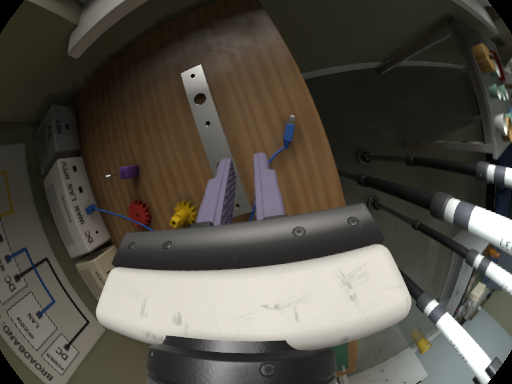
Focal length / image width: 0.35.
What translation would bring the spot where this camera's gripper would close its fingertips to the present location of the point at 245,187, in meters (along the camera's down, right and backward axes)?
(0.015, -0.006, -0.123)

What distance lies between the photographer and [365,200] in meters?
1.041

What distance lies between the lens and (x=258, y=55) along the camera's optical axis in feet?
0.754

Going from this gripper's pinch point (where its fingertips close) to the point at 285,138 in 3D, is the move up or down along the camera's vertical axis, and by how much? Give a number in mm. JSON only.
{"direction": "up", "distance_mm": 53}

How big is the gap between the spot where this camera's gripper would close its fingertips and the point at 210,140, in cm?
12.9

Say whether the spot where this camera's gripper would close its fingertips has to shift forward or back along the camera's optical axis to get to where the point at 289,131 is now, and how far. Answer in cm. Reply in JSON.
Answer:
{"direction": "forward", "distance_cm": 9.1}

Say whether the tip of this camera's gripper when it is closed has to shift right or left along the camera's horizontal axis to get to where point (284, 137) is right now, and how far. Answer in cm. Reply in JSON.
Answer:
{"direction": "right", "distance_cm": 4.9}

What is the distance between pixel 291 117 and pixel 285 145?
42mm

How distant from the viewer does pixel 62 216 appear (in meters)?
0.222

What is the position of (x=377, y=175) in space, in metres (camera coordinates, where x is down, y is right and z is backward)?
(-0.108, 0.798, -1.004)

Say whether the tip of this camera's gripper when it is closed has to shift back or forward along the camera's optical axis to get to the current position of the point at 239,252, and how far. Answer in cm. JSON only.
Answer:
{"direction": "back", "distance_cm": 9.4}

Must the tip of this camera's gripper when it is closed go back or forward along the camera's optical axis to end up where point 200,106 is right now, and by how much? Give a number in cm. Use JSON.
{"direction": "forward", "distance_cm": 9.2}

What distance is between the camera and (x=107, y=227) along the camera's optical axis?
0.989 feet

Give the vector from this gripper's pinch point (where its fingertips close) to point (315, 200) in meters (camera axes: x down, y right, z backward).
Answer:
(0.035, 0.103, -0.124)

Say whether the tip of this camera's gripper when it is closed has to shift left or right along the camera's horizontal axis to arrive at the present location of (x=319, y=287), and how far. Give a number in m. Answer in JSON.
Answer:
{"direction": "right", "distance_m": 0.027}

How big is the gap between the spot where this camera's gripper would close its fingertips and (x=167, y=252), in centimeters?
10.4

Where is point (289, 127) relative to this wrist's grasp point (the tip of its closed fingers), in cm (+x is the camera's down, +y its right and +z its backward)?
(-6.8, 5.6, -8.9)

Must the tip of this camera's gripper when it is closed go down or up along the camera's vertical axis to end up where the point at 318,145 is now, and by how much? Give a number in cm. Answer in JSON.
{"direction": "up", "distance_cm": 4.8}
